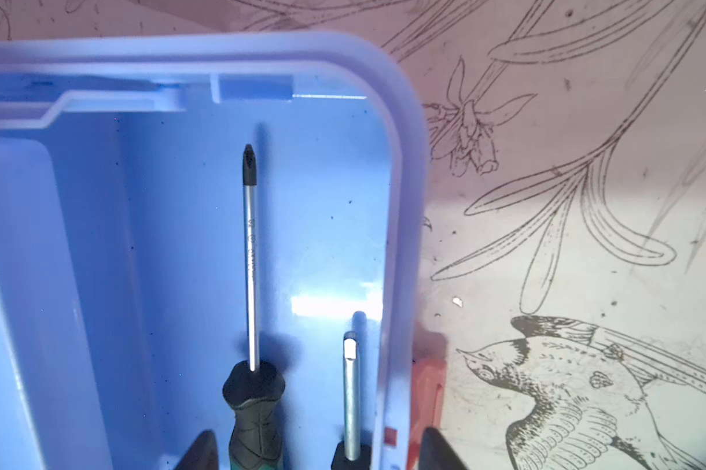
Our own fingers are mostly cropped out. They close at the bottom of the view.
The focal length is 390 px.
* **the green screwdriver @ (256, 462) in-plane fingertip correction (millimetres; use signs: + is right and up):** (-31, -90)
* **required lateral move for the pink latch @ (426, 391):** right
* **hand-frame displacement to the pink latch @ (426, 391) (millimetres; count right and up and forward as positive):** (46, -46, 60)
